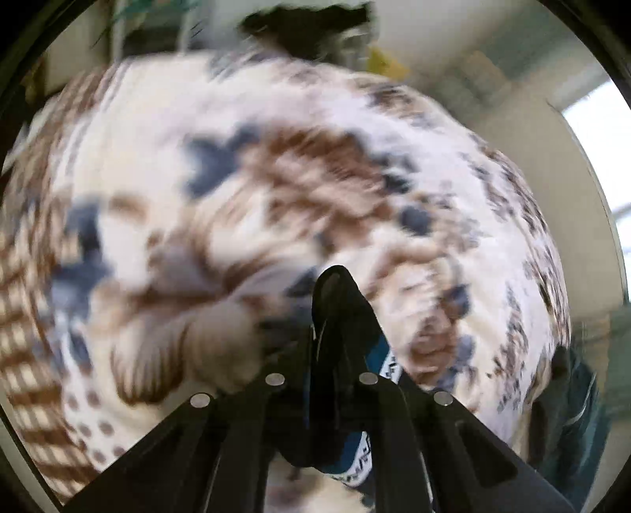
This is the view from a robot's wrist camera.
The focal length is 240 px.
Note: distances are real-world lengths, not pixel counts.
Let me check the distance from the point at (x=260, y=418) to the point at (x=144, y=339). It's about 10.1 centimetres.
When you look at this picture and think about how far things are from the camera, which would you say is nearer, the point at (x=292, y=296) or the point at (x=410, y=156)? That's the point at (x=292, y=296).
Need the closer of the point at (x=144, y=339) and the point at (x=260, y=418) to the camera. That's the point at (x=260, y=418).
Report the depth value at the point at (x=493, y=161). That's 59.2 centimetres.
Depth to the point at (x=508, y=206), please. 50.4 centimetres from the camera.
Estimate the camera's range to the point at (x=498, y=271). That's 34.4 centimetres.
Distance between the point at (x=498, y=271) and the point at (x=508, y=206) please Around 31.2 centimetres.
